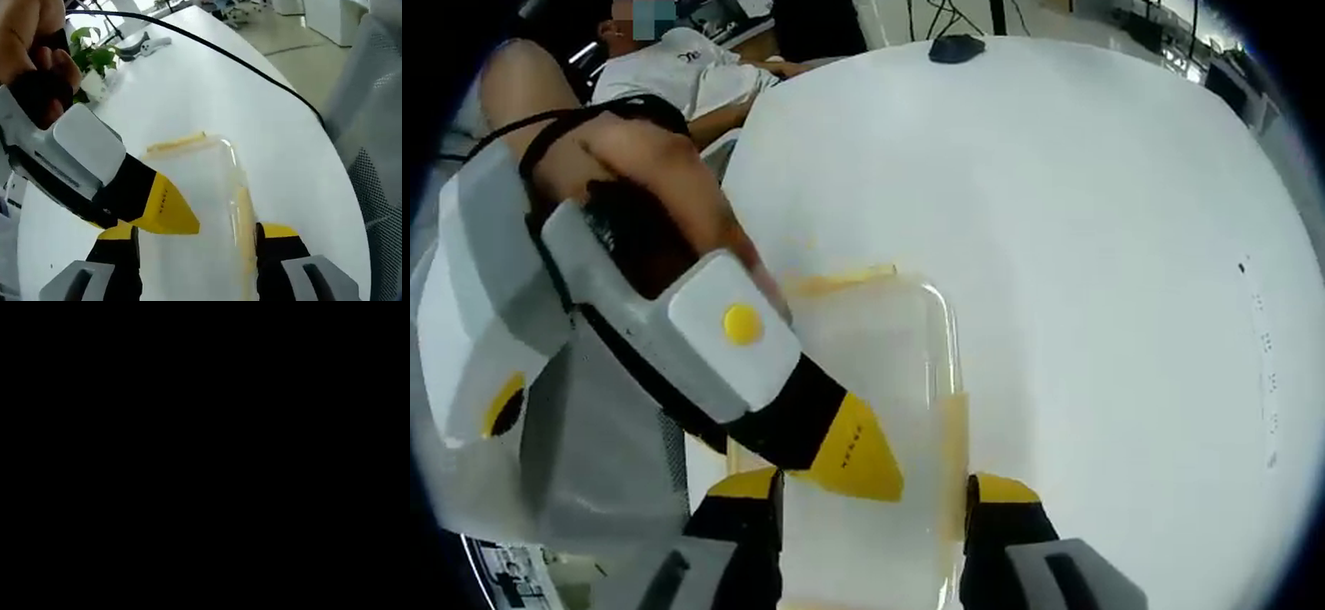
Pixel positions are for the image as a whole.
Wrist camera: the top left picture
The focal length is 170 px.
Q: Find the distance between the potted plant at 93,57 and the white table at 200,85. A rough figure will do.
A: That's roughly 41 centimetres.
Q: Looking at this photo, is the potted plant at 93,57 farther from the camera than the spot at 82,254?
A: yes
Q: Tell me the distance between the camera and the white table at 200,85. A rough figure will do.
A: Roughly 32 centimetres.
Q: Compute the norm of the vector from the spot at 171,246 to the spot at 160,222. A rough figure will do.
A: Close to 13 centimetres.
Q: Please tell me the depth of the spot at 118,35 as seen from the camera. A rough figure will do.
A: I'd estimate 145 centimetres.
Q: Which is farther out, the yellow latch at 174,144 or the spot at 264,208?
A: the yellow latch at 174,144
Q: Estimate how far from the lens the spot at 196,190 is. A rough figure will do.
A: Around 21 centimetres.
